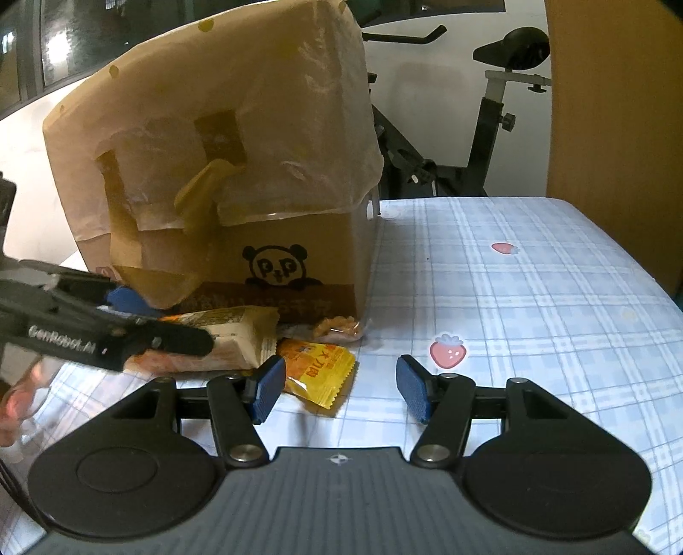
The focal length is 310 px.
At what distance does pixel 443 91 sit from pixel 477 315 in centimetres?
120.4

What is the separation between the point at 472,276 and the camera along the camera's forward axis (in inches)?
10.62

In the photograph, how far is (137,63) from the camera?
0.143 meters

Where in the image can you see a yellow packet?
[318,376]

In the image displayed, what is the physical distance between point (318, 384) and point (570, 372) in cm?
16.6

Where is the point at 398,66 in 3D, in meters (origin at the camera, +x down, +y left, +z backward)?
(-0.935, -0.267, -1.148)

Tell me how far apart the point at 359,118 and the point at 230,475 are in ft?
0.714

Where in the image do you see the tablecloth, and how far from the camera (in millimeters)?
(512,299), 236 millimeters

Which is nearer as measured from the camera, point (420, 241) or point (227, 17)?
point (227, 17)

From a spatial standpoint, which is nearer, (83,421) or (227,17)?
(227,17)

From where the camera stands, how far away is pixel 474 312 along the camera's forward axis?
23.1 cm

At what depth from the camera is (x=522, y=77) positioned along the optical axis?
0.627 metres

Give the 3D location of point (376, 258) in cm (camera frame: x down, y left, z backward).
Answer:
(-2.3, -3.9, -31.5)

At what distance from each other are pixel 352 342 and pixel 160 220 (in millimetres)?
167

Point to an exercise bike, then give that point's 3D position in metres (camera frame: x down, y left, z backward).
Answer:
[491, 128], at (-0.447, -0.452, -0.782)

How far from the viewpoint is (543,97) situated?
2.547ft

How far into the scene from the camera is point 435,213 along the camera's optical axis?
39.8cm

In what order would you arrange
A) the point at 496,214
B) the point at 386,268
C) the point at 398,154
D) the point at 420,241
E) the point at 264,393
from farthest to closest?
the point at 398,154 > the point at 496,214 > the point at 420,241 > the point at 386,268 > the point at 264,393

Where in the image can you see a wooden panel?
[611,107]

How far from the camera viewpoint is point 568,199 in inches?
17.36

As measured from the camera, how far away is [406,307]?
248 mm
